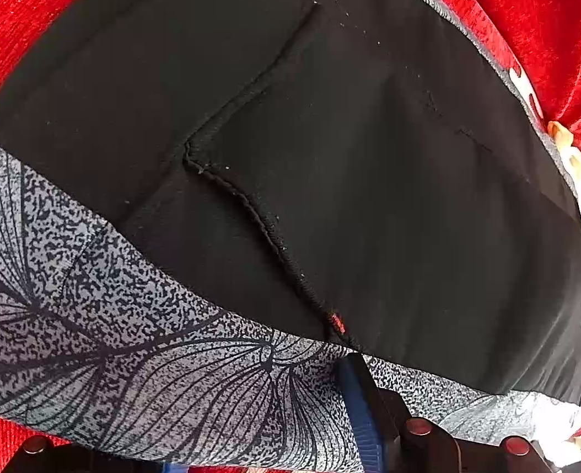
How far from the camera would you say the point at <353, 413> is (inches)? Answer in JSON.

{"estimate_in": 4}

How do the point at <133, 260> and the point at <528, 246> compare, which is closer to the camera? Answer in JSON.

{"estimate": "point at <133, 260>"}

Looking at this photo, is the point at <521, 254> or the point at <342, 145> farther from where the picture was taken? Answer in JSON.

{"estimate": "point at <521, 254>"}

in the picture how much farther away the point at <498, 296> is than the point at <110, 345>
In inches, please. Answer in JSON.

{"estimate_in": 3}

